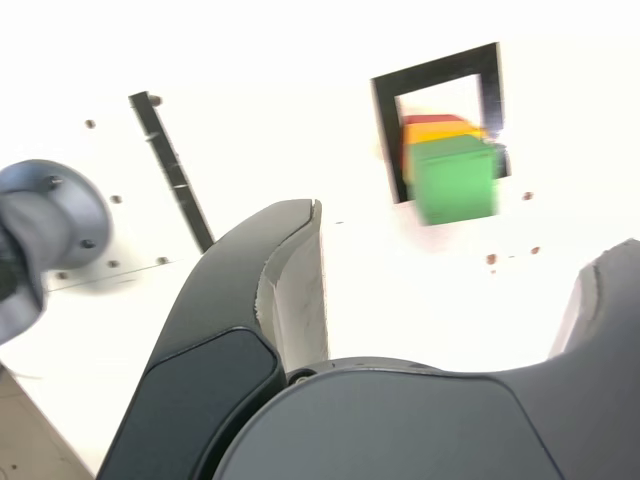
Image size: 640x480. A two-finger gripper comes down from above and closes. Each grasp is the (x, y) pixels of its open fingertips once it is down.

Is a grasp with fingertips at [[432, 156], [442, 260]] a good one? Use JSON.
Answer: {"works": false, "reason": "finger_hits_object"}

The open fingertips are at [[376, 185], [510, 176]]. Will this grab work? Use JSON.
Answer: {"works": true}

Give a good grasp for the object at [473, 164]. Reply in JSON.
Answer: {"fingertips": [[441, 112], [452, 226]]}

